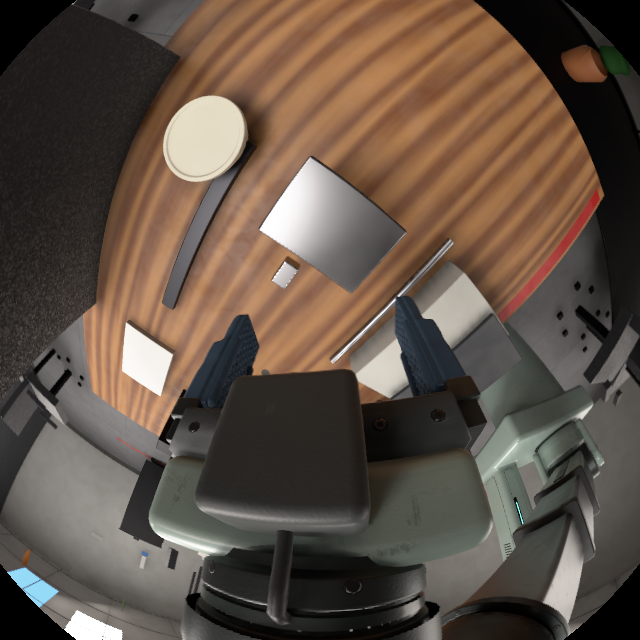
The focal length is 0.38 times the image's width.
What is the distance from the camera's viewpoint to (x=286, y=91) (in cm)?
19.3

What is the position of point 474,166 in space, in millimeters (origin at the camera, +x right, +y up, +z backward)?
(202, 201, -227)

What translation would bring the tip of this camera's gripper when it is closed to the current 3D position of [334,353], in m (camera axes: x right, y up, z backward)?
(0.022, -0.052, -0.233)

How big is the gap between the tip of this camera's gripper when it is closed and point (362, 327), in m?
0.210

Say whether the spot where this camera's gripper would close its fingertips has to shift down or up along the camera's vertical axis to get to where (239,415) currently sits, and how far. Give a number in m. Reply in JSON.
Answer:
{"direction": "down", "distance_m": 0.018}

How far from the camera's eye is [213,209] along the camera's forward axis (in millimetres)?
264

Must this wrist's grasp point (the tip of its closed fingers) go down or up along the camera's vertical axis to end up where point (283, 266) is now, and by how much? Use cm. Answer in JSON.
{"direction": "up", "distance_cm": 5.6}

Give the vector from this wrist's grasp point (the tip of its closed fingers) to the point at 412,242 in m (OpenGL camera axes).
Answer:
(0.120, 0.104, -0.134)

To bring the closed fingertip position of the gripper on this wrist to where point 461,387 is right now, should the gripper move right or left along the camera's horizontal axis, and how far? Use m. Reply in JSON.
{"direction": "right", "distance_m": 0.051}

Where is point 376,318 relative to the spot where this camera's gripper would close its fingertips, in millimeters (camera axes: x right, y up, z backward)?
(80, 4, -186)

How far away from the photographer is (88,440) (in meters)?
2.998

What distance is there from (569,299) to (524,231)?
1700 millimetres

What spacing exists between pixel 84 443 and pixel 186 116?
625.4 cm

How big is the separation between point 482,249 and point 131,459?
5.405m

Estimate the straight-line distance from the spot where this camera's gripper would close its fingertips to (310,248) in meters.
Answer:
0.050

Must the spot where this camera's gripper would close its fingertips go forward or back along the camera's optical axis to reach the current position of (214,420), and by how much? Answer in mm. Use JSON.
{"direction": "back", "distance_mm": 86}

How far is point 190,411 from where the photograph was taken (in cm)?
7.6

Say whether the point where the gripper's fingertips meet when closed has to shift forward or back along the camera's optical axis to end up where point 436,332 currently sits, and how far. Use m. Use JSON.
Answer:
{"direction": "back", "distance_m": 0.049}

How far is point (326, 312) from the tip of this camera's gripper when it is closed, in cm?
19.7

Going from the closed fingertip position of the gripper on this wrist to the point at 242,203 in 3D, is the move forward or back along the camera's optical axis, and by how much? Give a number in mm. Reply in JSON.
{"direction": "forward", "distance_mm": 113}
